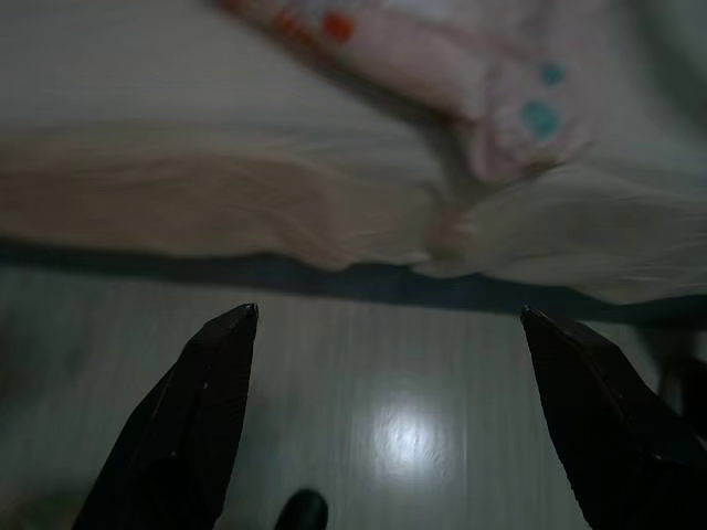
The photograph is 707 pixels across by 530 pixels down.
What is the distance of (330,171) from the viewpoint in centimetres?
39.4

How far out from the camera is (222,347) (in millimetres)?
86

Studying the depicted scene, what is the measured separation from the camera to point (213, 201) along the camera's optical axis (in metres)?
0.463

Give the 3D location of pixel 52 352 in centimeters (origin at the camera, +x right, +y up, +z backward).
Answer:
(-53.5, -16.8, -78.4)

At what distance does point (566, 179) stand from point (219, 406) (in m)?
0.357

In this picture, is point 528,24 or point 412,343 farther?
point 412,343

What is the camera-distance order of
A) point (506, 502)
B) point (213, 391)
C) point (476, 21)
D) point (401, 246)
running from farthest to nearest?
point (506, 502) > point (401, 246) > point (476, 21) > point (213, 391)

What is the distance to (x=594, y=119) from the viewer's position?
36.2 centimetres

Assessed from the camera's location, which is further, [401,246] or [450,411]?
[450,411]

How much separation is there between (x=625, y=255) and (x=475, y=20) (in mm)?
297

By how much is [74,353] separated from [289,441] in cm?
42.1

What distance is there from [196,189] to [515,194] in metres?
0.302

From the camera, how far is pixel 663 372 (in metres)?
0.774

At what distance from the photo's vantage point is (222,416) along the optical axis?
83mm

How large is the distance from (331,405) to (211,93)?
0.501m

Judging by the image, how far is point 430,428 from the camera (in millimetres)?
698

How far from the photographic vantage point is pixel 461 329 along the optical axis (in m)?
0.755

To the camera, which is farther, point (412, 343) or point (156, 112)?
point (412, 343)

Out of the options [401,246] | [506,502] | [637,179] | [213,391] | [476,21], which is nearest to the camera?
[213,391]

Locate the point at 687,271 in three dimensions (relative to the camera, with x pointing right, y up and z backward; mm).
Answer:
(356, -14, -474)

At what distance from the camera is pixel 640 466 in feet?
0.216

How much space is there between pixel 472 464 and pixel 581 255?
15.46 inches

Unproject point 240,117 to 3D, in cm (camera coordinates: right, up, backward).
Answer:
(-9.7, 12.0, -38.0)
